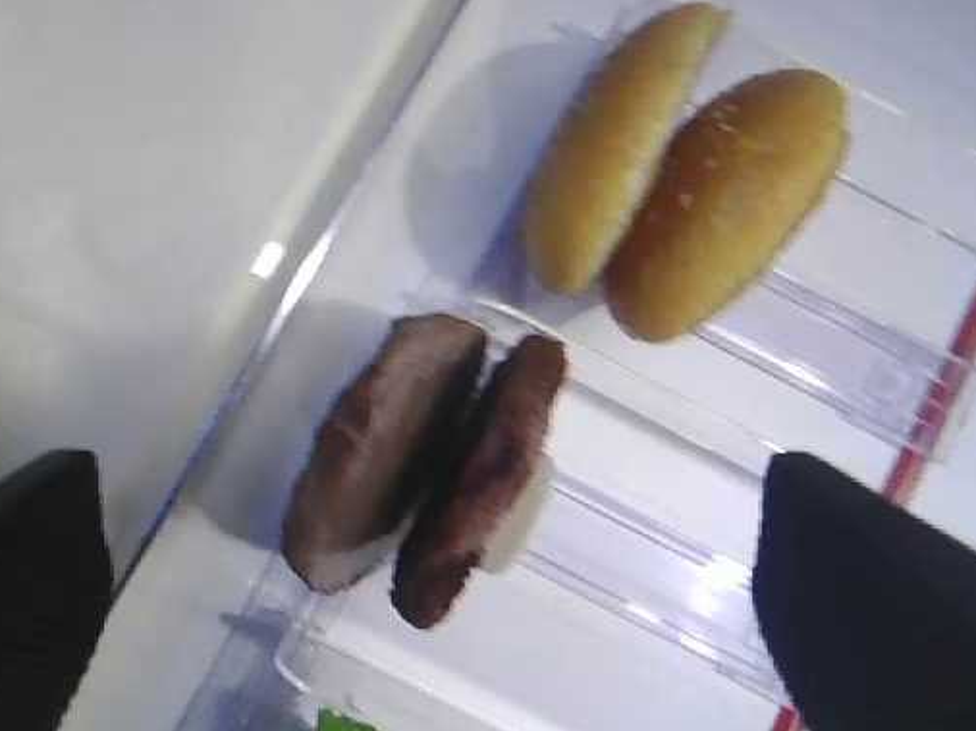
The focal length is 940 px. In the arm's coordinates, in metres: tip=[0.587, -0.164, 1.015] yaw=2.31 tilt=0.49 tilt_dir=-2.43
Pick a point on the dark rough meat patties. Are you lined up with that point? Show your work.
Dark rough meat patties: at (425, 475)
Going straight down, the gripper lands at: (424, 452)
Offset right in the image ≈ 0.001 m
Offset up in the image ≈ -0.006 m
Image right, in the arm's axes = (cos(yaw), sin(yaw)) = (cos(2.31), sin(2.31)) = (-0.674, 0.739)
Image up, in the arm's axes = (-sin(yaw), cos(yaw)) = (-0.739, -0.674)
Move = offset right · image right + offset up · image up = 0.001 · (-0.674, 0.739) + (-0.006) · (-0.739, -0.674) = (0.004, 0.005) m
New position = tip + move = (0.587, -0.164) + (0.004, 0.005) = (0.591, -0.159) m
Distance to move = √(0.004² + 0.005²) = 0.006 m
Lined up (within 0.02 m)? 0.006 < 0.02, so yes
